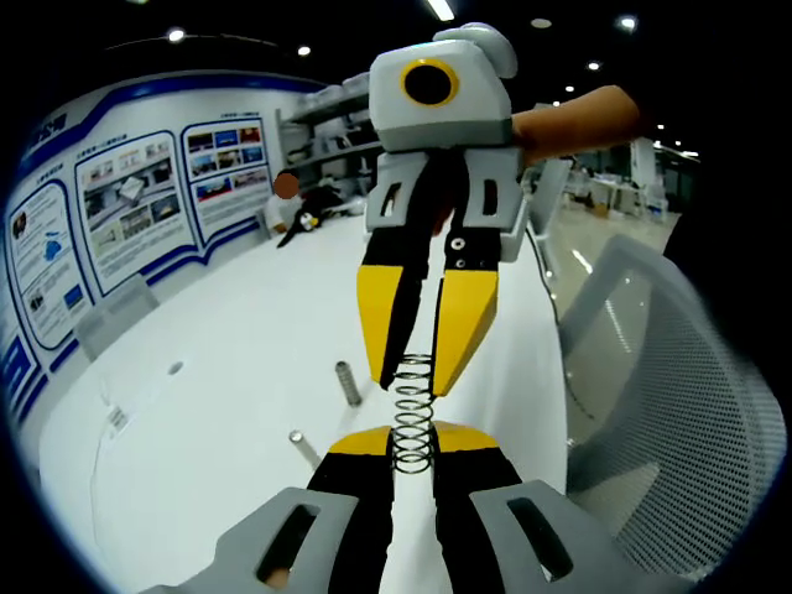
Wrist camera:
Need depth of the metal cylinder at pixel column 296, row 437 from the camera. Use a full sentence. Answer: Seen from the camera, the metal cylinder at pixel column 296, row 437 lies at a depth of 17.3 cm.
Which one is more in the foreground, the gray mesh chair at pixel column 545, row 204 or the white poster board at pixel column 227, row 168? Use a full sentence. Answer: Looking at the gray mesh chair at pixel column 545, row 204 and the white poster board at pixel column 227, row 168, the camera sits closer to the gray mesh chair.
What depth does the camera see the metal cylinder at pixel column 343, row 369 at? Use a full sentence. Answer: The camera depth at the metal cylinder at pixel column 343, row 369 is 24.5 cm.
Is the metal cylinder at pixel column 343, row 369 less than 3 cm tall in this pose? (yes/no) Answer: No
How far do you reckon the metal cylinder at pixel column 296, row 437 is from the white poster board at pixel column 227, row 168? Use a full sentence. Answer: The Euclidean distance from the metal cylinder at pixel column 296, row 437 to the white poster board at pixel column 227, row 168 measures 255.8 cm.
